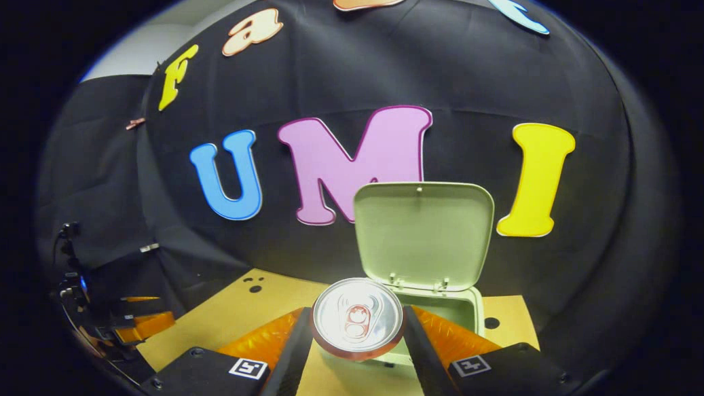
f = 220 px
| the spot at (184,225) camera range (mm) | 772 |
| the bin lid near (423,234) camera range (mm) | 284 |
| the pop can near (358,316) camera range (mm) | 112 |
